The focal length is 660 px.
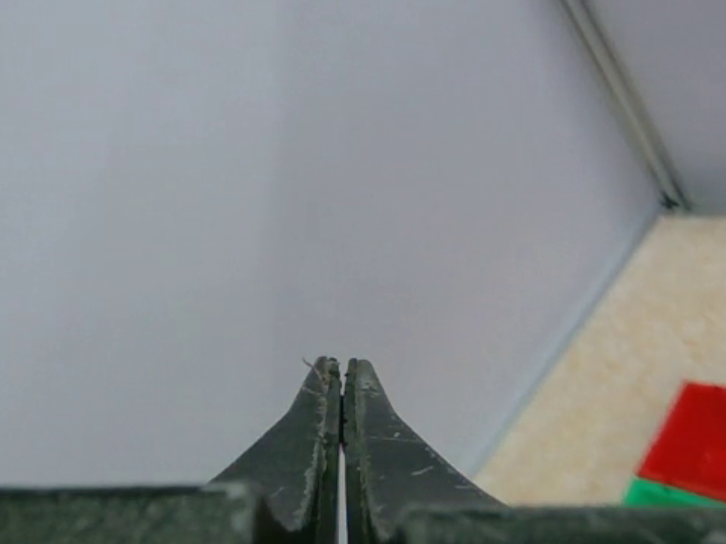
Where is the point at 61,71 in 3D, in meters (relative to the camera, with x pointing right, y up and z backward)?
(-0.279, 0.185, -0.598)

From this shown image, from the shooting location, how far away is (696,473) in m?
0.670

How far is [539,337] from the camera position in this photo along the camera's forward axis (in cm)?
94.2

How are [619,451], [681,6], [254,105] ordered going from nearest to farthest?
[254,105]
[619,451]
[681,6]

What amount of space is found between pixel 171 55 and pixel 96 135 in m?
0.112

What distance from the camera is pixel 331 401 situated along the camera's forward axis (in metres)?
0.112

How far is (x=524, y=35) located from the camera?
887mm

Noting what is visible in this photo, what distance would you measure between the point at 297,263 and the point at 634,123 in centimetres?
57.9

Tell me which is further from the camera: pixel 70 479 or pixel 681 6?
pixel 681 6

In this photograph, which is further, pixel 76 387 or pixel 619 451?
pixel 619 451

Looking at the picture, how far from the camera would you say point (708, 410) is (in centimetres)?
66.5

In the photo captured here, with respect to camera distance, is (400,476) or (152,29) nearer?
(400,476)

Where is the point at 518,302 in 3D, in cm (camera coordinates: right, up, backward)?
(21.5, -4.4, -91.6)

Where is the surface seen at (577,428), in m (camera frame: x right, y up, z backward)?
(0.266, -0.196, -0.816)

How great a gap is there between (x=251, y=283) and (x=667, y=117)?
655 millimetres

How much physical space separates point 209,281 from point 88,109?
205 millimetres

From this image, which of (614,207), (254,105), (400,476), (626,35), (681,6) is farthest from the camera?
(614,207)

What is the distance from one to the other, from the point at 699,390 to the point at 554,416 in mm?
223

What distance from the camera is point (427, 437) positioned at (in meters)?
0.851

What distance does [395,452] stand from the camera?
0.089 meters

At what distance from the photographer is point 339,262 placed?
30.13 inches

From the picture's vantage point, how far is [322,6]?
0.732 metres

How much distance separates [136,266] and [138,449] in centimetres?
18.8
